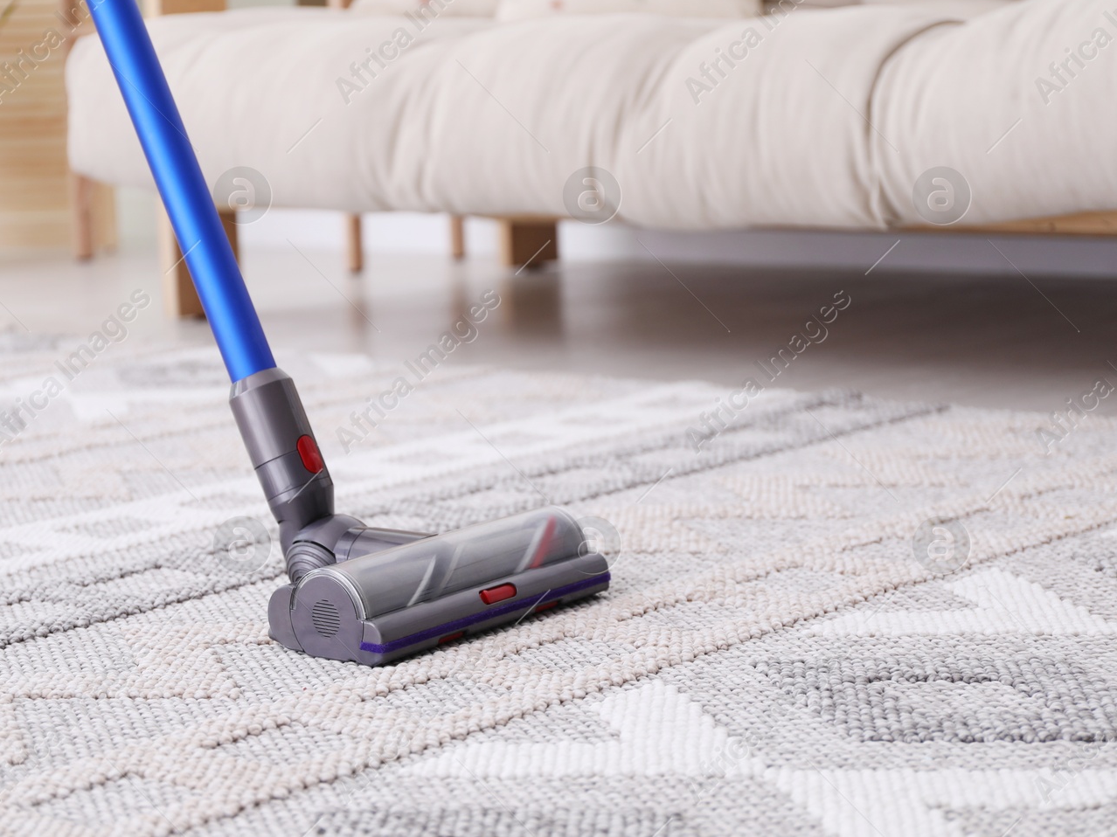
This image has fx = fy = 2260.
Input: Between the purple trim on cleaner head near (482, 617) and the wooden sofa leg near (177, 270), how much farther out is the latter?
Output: 1.22 m
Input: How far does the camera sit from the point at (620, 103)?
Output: 2.39 m
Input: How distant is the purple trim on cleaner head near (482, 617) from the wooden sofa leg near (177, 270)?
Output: 1.31 m
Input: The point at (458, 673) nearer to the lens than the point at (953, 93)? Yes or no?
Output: Yes
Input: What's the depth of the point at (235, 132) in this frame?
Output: 2.70 m
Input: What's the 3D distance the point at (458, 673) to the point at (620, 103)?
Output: 0.87 m
